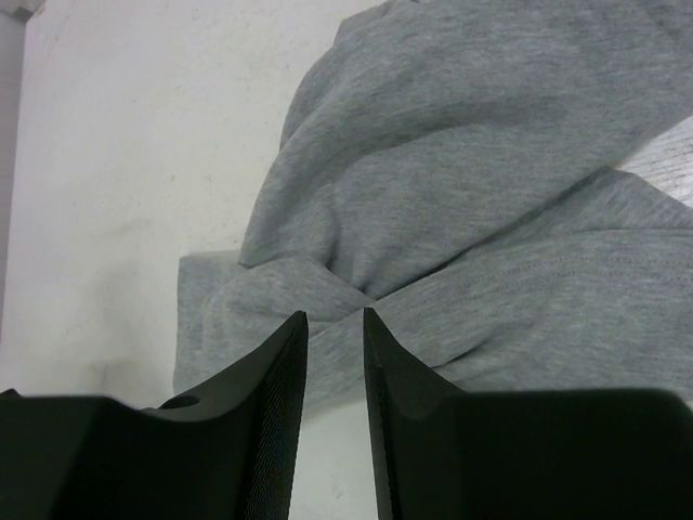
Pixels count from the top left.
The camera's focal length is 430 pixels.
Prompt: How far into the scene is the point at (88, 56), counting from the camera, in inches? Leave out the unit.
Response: 20.2

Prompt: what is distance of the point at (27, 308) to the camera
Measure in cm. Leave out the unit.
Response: 53.6

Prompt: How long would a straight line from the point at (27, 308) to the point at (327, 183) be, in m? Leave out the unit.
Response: 0.485

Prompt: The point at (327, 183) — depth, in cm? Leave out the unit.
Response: 27.8

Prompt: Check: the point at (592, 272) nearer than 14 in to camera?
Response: Yes.

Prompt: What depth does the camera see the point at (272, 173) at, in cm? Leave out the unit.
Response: 28.4

